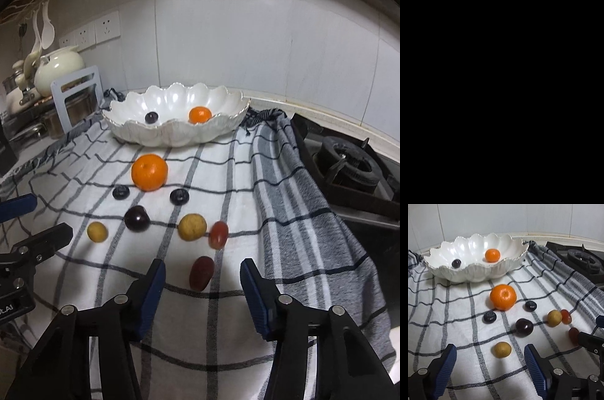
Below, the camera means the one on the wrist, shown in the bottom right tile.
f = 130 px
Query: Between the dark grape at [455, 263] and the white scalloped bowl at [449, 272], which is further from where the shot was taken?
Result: the dark grape
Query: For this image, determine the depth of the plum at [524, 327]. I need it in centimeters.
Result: 18.3 cm
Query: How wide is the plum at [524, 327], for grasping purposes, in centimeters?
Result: 2.8 cm
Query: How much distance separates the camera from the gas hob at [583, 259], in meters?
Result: 0.294 m
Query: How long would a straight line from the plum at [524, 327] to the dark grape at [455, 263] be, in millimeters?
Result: 266 mm
